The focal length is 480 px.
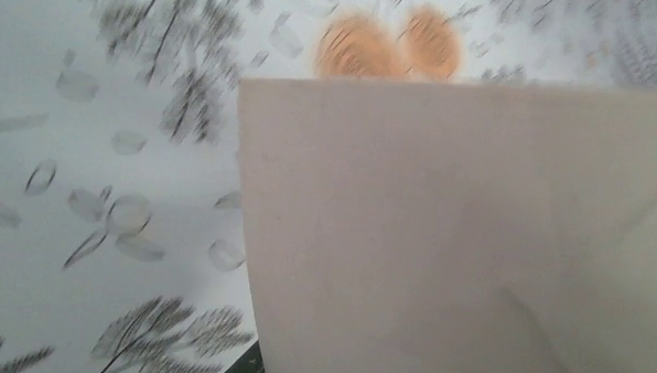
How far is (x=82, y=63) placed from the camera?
107mm

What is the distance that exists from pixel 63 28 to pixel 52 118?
0.065ft

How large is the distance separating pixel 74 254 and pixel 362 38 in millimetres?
105

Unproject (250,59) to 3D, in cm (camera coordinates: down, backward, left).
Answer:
(-3.4, -13.1, 2.1)

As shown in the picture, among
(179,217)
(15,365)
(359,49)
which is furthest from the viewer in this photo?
(359,49)

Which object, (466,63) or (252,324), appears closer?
(252,324)

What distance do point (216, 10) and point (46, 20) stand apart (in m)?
0.04

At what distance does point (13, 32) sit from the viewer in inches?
3.95

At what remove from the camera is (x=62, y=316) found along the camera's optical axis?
98 mm

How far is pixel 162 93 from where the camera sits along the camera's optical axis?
116 millimetres

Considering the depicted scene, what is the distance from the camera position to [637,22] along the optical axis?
334 mm

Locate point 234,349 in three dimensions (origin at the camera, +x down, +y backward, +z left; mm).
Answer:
(39, -117, 22)

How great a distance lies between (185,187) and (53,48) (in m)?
0.04

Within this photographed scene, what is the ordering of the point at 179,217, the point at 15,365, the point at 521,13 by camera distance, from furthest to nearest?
the point at 521,13, the point at 179,217, the point at 15,365

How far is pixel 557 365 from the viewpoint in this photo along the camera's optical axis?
2.34 inches

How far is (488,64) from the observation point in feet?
0.66

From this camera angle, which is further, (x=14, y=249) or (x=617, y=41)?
(x=617, y=41)

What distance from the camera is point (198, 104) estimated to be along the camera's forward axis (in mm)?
121

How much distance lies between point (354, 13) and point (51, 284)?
0.377ft

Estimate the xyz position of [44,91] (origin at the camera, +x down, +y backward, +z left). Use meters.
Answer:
(-0.019, -0.102, 0.057)

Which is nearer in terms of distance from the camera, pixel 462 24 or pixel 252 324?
pixel 252 324

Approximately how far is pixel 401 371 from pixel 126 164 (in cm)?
7.5

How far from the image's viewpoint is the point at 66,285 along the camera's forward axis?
9.9 centimetres
